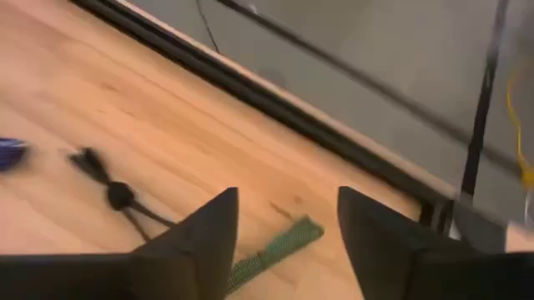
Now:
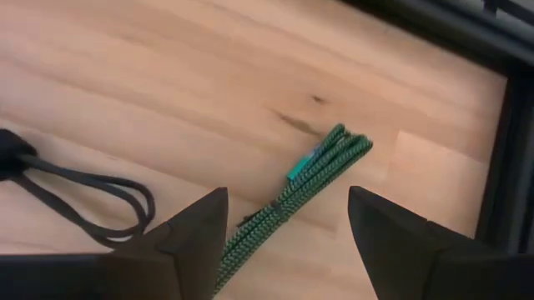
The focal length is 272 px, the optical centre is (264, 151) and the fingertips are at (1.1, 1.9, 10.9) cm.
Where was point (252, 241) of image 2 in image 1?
[241, 276]
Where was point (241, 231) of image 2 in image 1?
[236, 268]
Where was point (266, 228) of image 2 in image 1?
[252, 269]
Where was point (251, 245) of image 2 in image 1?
[240, 278]
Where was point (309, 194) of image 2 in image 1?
[281, 254]
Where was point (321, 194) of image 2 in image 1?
[289, 258]
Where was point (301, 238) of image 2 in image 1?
[272, 287]
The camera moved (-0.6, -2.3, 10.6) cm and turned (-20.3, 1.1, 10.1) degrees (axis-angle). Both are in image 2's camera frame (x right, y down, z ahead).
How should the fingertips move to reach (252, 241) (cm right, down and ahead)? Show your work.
Same point in image 1: (241, 276)
Lens distortion: small
Without the rotation = (241, 276) rotated by (20.3, -1.1, -10.1) degrees = (250, 175)
Shift in y = 175 − 241 = -66 px
Pixels from centre = 175 − 151 = 24 px
Depth = (focal length × move down − pixels from centre × move ahead) / shift = (272 × (-2.3) − 24 × 10.6) / (-66) = (-625.6 − 254.4) / (-66) = -880 / (-66) = 13.3 cm
Right of the camera = (x − centre x) × depth / focal length = (252 − 264) × 13.3 / 272 = -0.6 cm
Down from the camera = (y − centre y) × depth / focal length = (241 − 151) × 13.3 / 272 = 4.4 cm
From the fingertips = (right, down, depth) − fingertips = (-0.6, 4.4, 13.3) − (1.1, 1.9, 10.9) = (-1.7, 2.5, 2.4) cm
Between the fingers? no
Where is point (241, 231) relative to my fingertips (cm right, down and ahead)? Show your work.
Same point in image 1: (236, 268)
Lens distortion: small
Without the rotation = (236, 268) rotated by (20.3, -1.1, -10.1) degrees = (244, 169)
Shift in y = 169 − 231 = -62 px
Pixels from centre = 169 − 151 = 18 px
Depth = (focal length × move down − pixels from centre × move ahead) / shift = (272 × (-2.3) − 18 × 10.6) / (-62) = (-625.6 − 190.8) / (-62) = -816.4 / (-62) = 13.2 cm
Right of the camera = (x − centre x) × depth / focal length = (241 − 264) × 13.2 / 272 = -1.1 cm
Down from the camera = (y − centre y) × depth / focal length = (231 − 151) × 13.2 / 272 = 3.9 cm
From the fingertips = (right, down, depth) − fingertips = (-1.1, 3.9, 13.2) − (1.1, 1.9, 10.9) = (-2.2, 2.0, 2.3) cm
Between the fingers? no
